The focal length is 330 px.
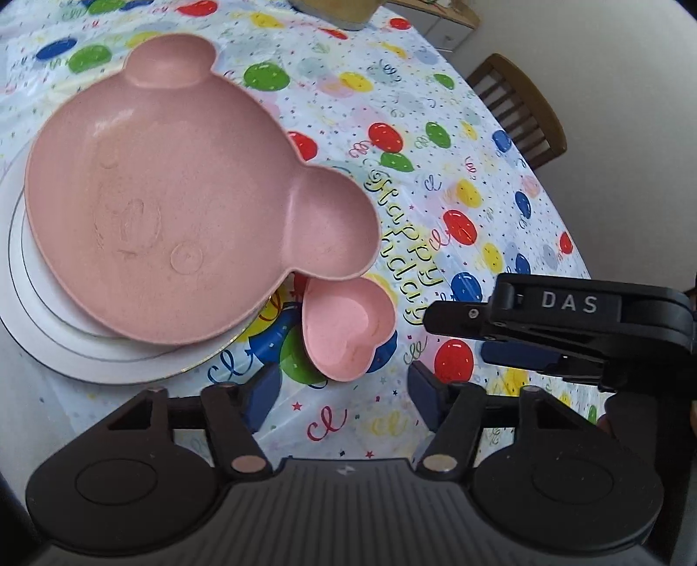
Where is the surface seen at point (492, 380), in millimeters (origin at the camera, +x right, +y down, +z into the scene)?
(146, 90, 289)

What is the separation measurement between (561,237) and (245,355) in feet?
1.787

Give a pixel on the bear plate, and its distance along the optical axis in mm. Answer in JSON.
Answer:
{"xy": [174, 209], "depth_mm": 175}

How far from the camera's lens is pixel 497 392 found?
288 mm

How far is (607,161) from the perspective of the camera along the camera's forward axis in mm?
806

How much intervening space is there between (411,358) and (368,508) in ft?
0.690

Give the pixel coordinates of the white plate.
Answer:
(52, 331)

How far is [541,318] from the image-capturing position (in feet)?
0.320

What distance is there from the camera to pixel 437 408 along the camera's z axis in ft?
0.311

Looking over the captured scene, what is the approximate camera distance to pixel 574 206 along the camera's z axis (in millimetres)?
991

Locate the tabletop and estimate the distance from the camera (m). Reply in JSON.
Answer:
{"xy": [479, 174], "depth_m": 0.396}

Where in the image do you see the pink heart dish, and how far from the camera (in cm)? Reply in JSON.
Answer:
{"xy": [349, 331], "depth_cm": 23.1}

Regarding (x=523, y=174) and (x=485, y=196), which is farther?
(x=523, y=174)

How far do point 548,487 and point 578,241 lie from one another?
53.52 inches

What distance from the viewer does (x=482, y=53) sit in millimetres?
897

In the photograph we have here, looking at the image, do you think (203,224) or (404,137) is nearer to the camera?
(203,224)

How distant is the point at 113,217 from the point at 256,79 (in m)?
0.211

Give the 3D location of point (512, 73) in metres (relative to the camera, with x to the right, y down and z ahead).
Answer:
(0.592, -0.765, 0.851)

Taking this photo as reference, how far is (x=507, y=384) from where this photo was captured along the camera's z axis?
29.9 cm

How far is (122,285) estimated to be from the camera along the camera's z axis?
14.6 cm

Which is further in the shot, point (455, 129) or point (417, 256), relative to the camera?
point (455, 129)
